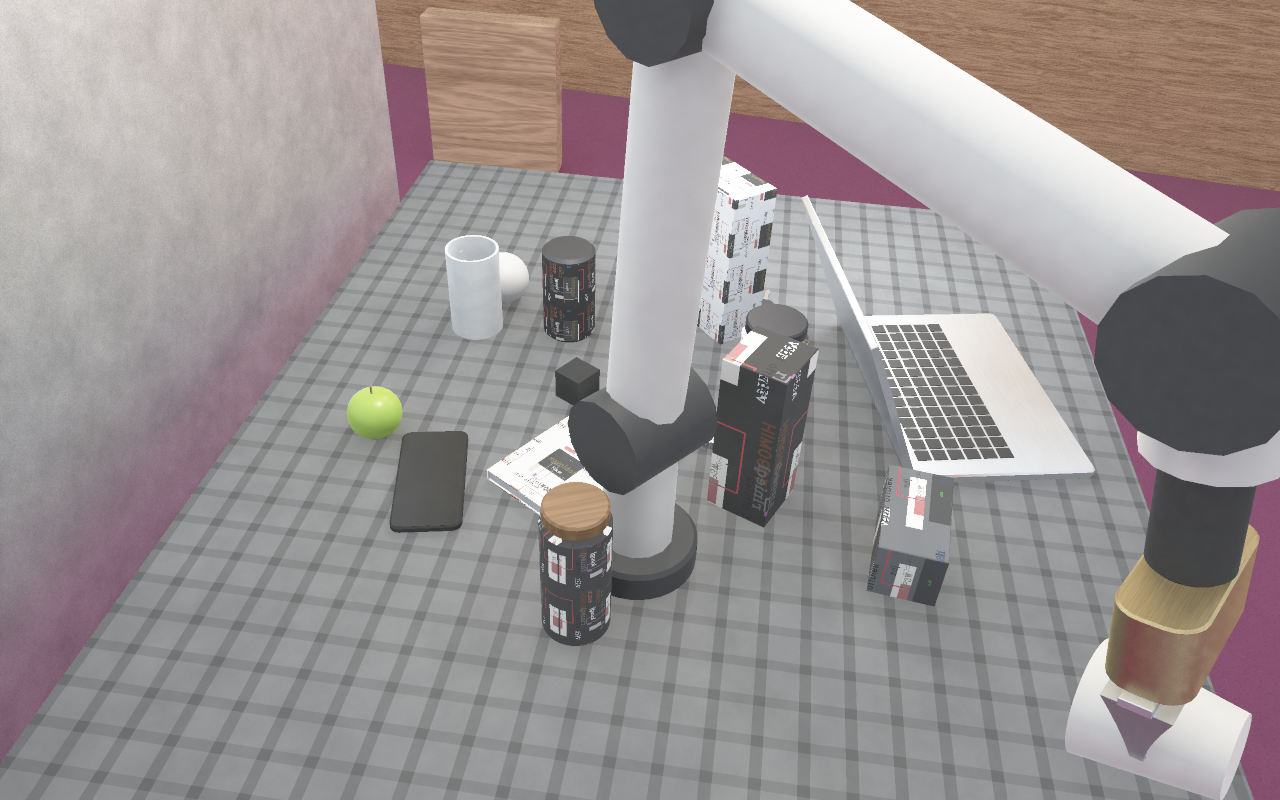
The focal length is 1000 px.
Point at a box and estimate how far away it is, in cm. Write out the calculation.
Pixel: (912, 536)
Edge pixels: (904, 599), (922, 472)
Size in pixels = √((922 − 904)² + (599 − 472)²) = 128 px
True size ≈ 13.1 cm
Distance = focal length × true size ÷ size in pixels = 1000 × 13.1 ÷ 128 = 102.3 cm
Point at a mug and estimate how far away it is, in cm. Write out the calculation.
Pixel: (474, 286)
Edge pixels: (470, 235), (477, 339)
Size in pixels = √((477 − 470)² + (339 − 235)²) = 104 px
True size ≈ 13.1 cm
Distance = focal length × true size ÷ size in pixels = 1000 × 13.1 ÷ 104 = 126.0 cm
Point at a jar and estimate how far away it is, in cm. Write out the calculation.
Pixel: (575, 563)
Edge pixels: (540, 564), (611, 564)
Size in pixels = 611 − 540 = 71 px
True size ≈ 6.0 cm
Distance = focal length × true size ÷ size in pixels = 1000 × 6.0 ÷ 71 = 84.5 cm
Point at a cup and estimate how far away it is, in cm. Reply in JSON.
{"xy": [1177, 753], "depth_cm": 57.7}
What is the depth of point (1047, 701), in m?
0.881
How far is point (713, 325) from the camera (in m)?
1.283
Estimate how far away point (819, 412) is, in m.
1.186
